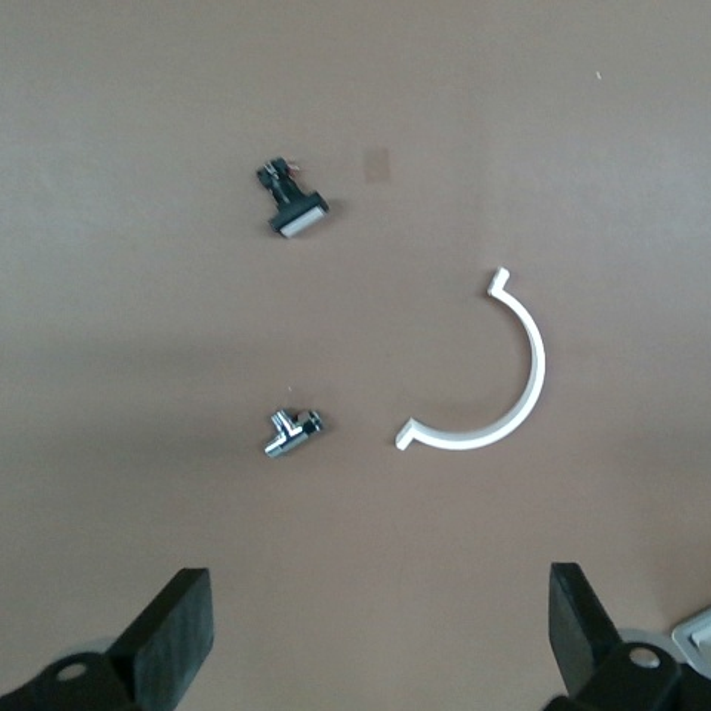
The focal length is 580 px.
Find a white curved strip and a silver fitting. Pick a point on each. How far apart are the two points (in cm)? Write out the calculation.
White curved strip: at (479, 437), depth ~ 54.8 cm
Silver fitting: at (294, 433), depth ~ 53.5 cm
Offset in the image plane ~ 17.4 cm
Depth offset = 54.8 - 53.5 = 1.3 cm
Total distance = sqrt(offset in the image plane**2 + depth offset**2) = sqrt(17.4**2 + 1.3**2) = 17.4 cm
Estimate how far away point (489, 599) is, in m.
0.59
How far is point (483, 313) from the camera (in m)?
0.54
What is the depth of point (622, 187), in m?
0.53
